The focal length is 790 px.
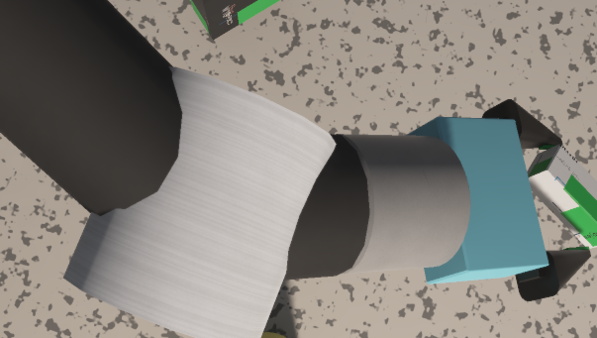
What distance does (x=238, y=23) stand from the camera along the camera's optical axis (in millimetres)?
766

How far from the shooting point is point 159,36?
770 millimetres

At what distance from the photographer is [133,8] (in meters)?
0.772

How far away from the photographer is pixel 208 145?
33.0cm

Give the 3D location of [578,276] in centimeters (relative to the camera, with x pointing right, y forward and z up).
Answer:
(26.8, 76.0, -10.2)

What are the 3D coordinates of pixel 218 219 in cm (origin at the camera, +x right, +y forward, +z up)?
(-3.3, 32.8, -2.1)

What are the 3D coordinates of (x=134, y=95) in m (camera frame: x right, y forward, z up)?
(-0.068, 0.323, 0.030)

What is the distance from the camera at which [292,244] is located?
14.15 inches

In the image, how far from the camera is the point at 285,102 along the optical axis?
76.7 cm

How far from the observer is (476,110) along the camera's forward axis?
77.3cm

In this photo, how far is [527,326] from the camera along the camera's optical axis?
754 mm

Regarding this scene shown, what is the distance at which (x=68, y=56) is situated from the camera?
31.0cm
